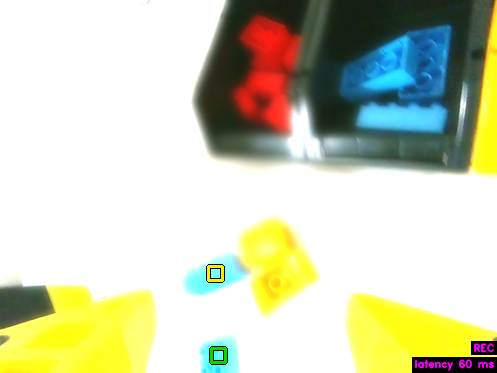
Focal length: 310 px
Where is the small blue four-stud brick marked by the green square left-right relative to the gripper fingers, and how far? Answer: Left 1.1 in.
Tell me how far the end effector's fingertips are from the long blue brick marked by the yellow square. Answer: 7.9 in.
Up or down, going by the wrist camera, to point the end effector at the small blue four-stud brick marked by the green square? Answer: Down.
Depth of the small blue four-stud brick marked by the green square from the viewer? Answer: 10.5 in.
